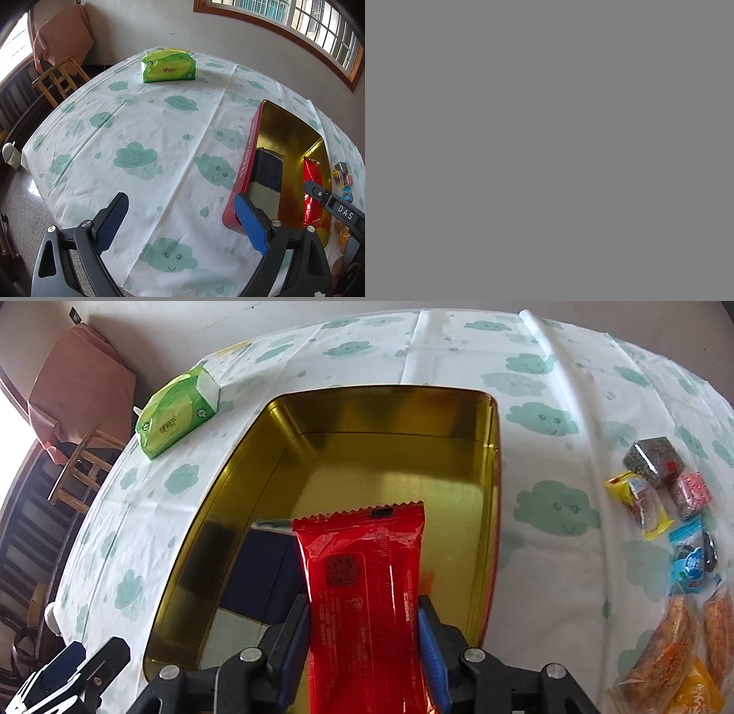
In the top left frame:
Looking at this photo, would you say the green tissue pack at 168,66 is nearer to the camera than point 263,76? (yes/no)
Yes
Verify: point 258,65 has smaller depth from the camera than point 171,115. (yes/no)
No
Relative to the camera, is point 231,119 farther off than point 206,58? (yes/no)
No
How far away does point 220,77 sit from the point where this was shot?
Roughly 35.1 cm
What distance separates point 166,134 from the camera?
Roughly 22.7 cm
